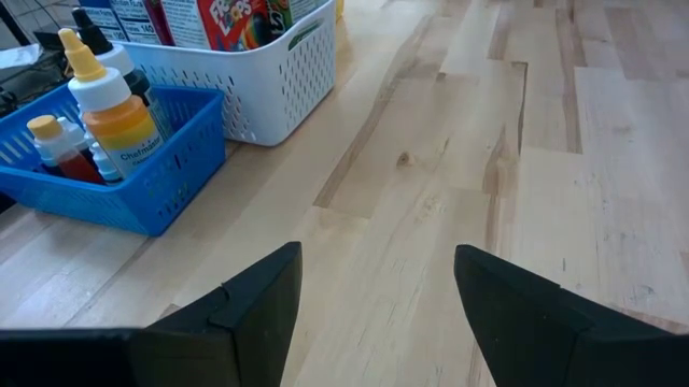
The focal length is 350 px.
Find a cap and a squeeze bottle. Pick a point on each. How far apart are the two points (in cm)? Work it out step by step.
Cap: pixel (44, 127), depth: about 22.8 cm
Squeeze bottle: pixel (115, 117), depth: about 20.2 cm
Offset across the image: about 6.5 cm
Depth offset = 22.8 - 20.2 = 2.6 cm
Straight-line distance = sqrt(offset across the image^2 + depth offset^2) = sqrt(6.5^2 + 2.6^2) = 7.0 cm
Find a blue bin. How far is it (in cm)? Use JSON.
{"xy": [137, 205], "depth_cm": 20.6}
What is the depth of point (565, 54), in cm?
38.1
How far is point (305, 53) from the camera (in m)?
0.284
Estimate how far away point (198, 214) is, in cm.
24.8
